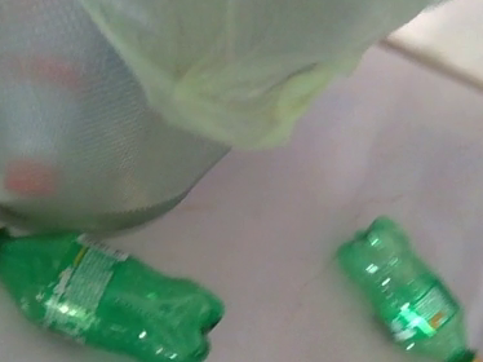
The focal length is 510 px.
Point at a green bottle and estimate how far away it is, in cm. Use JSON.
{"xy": [80, 288], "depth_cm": 28.2}
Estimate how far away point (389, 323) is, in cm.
43.2
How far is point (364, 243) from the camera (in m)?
0.426
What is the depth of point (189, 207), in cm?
40.8
